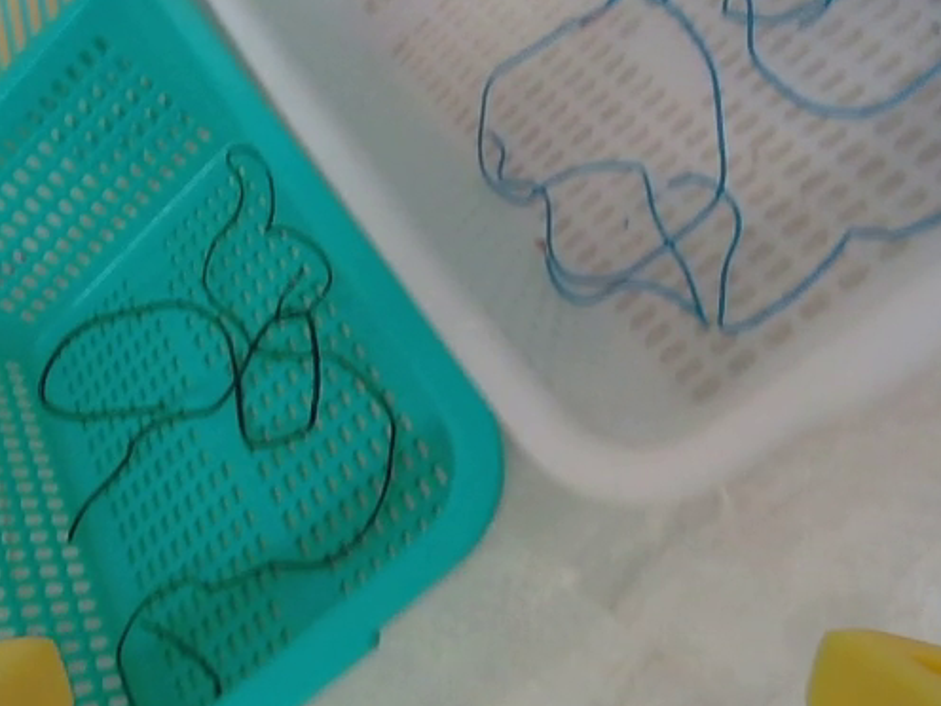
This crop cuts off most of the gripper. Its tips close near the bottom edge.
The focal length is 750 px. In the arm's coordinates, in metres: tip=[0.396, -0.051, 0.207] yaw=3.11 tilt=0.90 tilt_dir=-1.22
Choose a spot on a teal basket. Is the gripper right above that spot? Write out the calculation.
Teal basket: at (156, 427)
Going straight down, the gripper lands at: (677, 667)
Offset right in the picture ≈ -0.253 m
Offset up in the picture ≈ 0.123 m
Picture right, in the arm's axes = (cos(yaw), sin(yaw)) = (cos(3.11), sin(3.11)) = (-1.000, 0.032)
Picture up, in the arm's axes = (-sin(yaw), cos(yaw)) = (-0.032, -1.000)
Move = offset right · picture right + offset up · picture up = -0.253 · (-1.000, 0.032) + 0.123 · (-0.032, -1.000) = (0.249, -0.131) m
Target = tip + move = (0.396, -0.051) + (0.249, -0.131) = (0.645, -0.182) m
Distance to move = √(0.249² + (-0.131)²) = 0.281 m
Lined up (within 0.02 m)? 0.281 ≥ 0.02, so no
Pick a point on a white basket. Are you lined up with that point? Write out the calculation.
White basket: at (636, 403)
Going straight down, the gripper lands at: (677, 667)
Offset right in the picture ≈ -0.003 m
Offset up in the picture ≈ 0.096 m
Picture right, in the arm's axes = (cos(yaw), sin(yaw)) = (cos(3.11), sin(3.11)) = (-1.000, 0.032)
Picture up, in the arm's axes = (-sin(yaw), cos(yaw)) = (-0.032, -1.000)
Move = offset right · picture right + offset up · picture up = -0.003 · (-1.000, 0.032) + 0.096 · (-0.032, -1.000) = (0.000, -0.096) m
Target = tip + move = (0.396, -0.051) + (0.000, -0.096) = (0.396, -0.147) m
Distance to move = √(0.000² + (-0.096)²) = 0.096 m
Lined up (within 0.02 m)? 0.096 ≥ 0.02, so no
